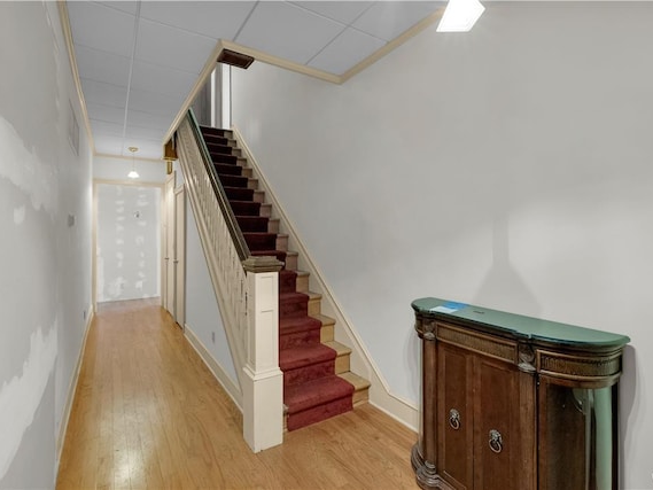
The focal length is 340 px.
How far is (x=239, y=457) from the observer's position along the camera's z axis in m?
2.10

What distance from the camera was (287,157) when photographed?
3.93 meters

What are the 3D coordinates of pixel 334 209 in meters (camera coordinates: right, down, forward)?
(0.07, -0.33, 3.15)

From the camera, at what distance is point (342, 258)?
306 cm

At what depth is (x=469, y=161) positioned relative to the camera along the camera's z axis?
79.6 inches

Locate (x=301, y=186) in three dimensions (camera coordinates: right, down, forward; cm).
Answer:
(-27, -62, 365)

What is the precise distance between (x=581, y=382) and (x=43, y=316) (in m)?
2.36

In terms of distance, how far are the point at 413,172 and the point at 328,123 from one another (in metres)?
1.21

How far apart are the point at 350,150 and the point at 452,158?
1037 millimetres

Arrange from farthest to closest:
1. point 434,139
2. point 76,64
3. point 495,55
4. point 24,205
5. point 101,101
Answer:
point 101,101, point 76,64, point 434,139, point 495,55, point 24,205

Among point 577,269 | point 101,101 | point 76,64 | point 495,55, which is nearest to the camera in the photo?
point 577,269

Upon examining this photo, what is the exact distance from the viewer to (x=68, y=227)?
8.67 feet

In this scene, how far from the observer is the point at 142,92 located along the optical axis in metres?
3.22

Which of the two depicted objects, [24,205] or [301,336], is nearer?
[24,205]

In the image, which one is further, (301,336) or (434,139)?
(301,336)

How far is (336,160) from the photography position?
3.11 meters

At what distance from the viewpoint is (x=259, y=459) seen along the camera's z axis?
6.86ft

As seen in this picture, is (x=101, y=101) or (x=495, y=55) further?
(x=101, y=101)

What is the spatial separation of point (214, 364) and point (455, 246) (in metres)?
2.58

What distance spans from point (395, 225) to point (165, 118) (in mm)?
3080

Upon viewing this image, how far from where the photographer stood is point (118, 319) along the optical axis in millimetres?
5523

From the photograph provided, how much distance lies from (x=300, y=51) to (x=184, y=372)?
3.07 metres

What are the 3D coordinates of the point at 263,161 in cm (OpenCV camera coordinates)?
(-83, -110, 451)
